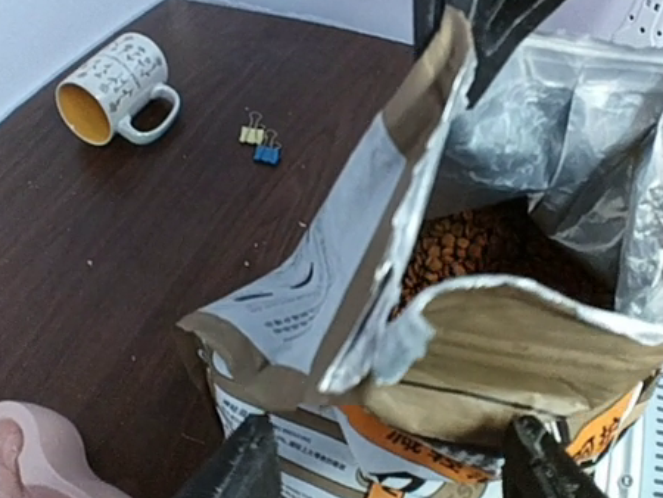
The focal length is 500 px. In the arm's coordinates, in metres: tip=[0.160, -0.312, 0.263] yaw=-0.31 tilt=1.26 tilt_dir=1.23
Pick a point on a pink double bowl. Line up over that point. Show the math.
Pink double bowl: at (16, 464)
Going straight down, the gripper lands: below the picture
Offset right in the picture ≈ -0.224 m
Offset up in the picture ≈ 0.009 m
Picture right, in the arm's axes = (cos(yaw), sin(yaw)) = (cos(-0.31), sin(-0.31)) = (0.952, -0.305)
Picture up, in the arm's axes = (-sin(yaw), cos(yaw)) = (0.305, 0.952)
Move = offset right × picture right + offset up × picture up = -0.224 × (0.952, -0.305) + 0.009 × (0.305, 0.952) = (-0.211, 0.077) m
Target = tip + move = (0.160, -0.312) + (-0.211, 0.077) = (-0.051, -0.235) m
Distance to move = √((-0.211)² + 0.077²) = 0.225 m
Lined up before moving (within 0.02 m)? 0.225 ≥ 0.02, so no
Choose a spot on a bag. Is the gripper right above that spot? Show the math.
Bag: at (613, 140)
Going straight down, the gripper lands: below the picture
Offset right in the picture ≈ 0.096 m
Offset up in the picture ≈ 0.125 m
Picture right, in the arm's axes = (cos(yaw), sin(yaw)) = (cos(-0.31), sin(-0.31)) = (0.952, -0.305)
Picture up, in the arm's axes = (-sin(yaw), cos(yaw)) = (0.305, 0.952)
Move = offset right × picture right + offset up × picture up = 0.096 × (0.952, -0.305) + 0.125 × (0.305, 0.952) = (0.130, 0.090) m
Target = tip + move = (0.160, -0.312) + (0.130, 0.090) = (0.290, -0.222) m
Distance to move = √(0.130² + 0.090²) = 0.158 m
Lined up (within 0.02 m)? 0.158 ≥ 0.02, so no
